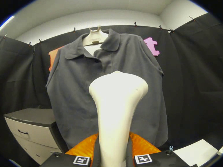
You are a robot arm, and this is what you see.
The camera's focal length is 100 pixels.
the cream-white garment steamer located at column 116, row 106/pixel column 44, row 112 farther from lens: pixel column 44, row 112
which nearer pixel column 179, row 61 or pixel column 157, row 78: pixel column 157, row 78
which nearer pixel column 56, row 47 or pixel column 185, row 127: pixel column 185, row 127
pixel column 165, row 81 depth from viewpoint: 97.0 cm
